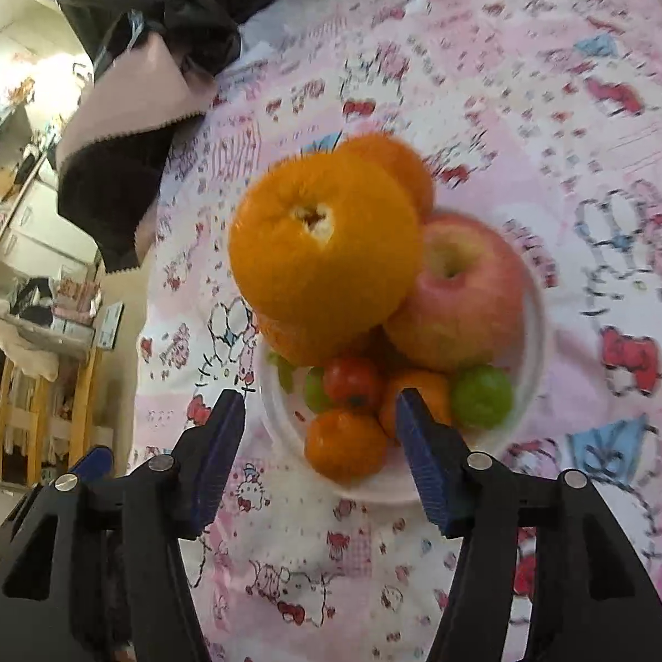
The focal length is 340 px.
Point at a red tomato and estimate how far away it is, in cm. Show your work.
Pixel: (353, 382)
Opposite edges: (322, 379), (382, 387)
Size in the image = √((382 - 322)² + (387 - 379)²) = 61 px
Physical size ≈ 3.2 cm
Distance = focal length × physical size / size in the image = 340 × 3.2 / 61 = 17.8 cm
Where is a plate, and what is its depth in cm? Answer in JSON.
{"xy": [285, 417], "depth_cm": 22.5}
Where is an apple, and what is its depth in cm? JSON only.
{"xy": [458, 317], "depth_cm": 14.3}
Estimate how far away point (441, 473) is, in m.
0.074
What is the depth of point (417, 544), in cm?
16.3
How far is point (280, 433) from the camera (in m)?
0.216
